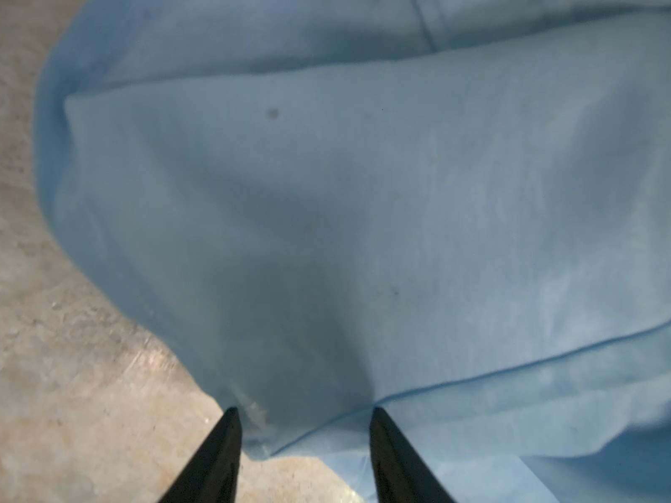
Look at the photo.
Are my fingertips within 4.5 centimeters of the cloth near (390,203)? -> No
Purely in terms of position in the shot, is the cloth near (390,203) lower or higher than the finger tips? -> Higher
